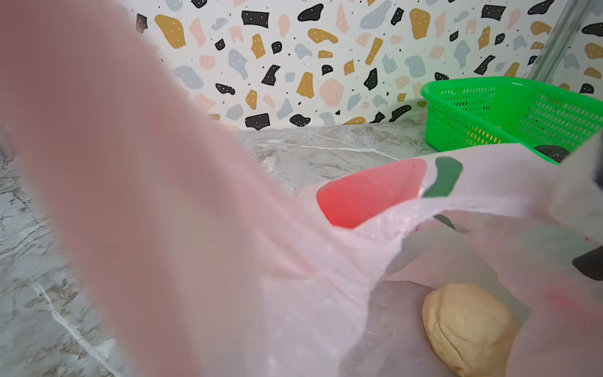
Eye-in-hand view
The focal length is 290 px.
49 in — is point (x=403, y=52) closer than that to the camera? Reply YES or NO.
YES
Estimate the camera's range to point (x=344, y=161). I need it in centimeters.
Somewhere near 56.9 cm.
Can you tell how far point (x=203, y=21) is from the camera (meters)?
Roughly 0.524 m from the viewpoint.
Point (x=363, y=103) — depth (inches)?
Approximately 28.4 in.
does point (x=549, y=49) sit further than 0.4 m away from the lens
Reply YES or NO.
YES
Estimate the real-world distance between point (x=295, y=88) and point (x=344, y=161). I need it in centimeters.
It's about 20.2 cm.
